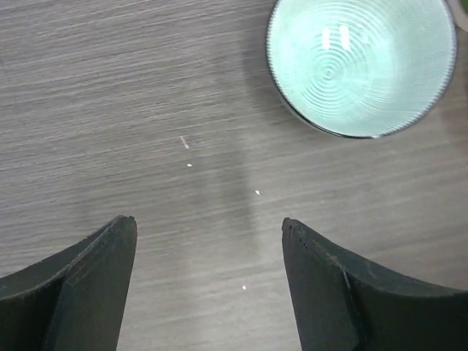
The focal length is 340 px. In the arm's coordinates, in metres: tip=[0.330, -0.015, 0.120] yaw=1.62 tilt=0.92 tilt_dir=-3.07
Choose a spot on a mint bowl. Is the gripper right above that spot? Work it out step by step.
Mint bowl: at (362, 49)
Going straight down, the gripper lands at: (213, 215)
Offset right in the picture: about 0.107 m
Offset up in the picture: about 0.120 m
Picture right, in the arm's axes = (cos(yaw), sin(yaw)) = (cos(1.62), sin(1.62)) = (-0.049, 0.999)
Picture up, in the arm's axes = (-sin(yaw), cos(yaw)) = (-0.999, -0.049)
Move = offset right * picture right + offset up * picture up = 0.107 * (-0.049, 0.999) + 0.120 * (-0.999, -0.049) = (-0.125, 0.101) m
Goal = tip + move = (0.330, -0.015) + (-0.125, 0.101) = (0.205, 0.086) m
Length of the move = sqrt((-0.125)^2 + 0.101^2) = 0.161 m
Lined up (within 0.02 m)? 0.161 >= 0.02, so no
